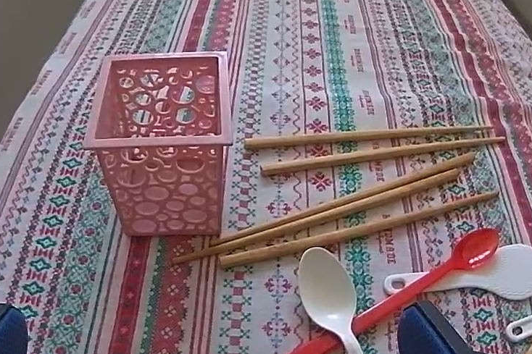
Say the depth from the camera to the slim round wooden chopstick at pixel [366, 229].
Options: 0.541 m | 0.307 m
0.307 m

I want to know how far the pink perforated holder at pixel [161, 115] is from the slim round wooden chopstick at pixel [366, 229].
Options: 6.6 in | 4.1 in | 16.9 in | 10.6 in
6.6 in

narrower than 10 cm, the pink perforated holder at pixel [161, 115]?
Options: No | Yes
Yes

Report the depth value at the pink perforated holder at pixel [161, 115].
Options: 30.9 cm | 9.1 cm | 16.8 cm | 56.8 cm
30.9 cm

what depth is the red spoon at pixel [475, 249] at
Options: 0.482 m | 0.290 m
0.290 m

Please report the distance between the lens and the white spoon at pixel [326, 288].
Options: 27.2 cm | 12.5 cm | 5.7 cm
27.2 cm

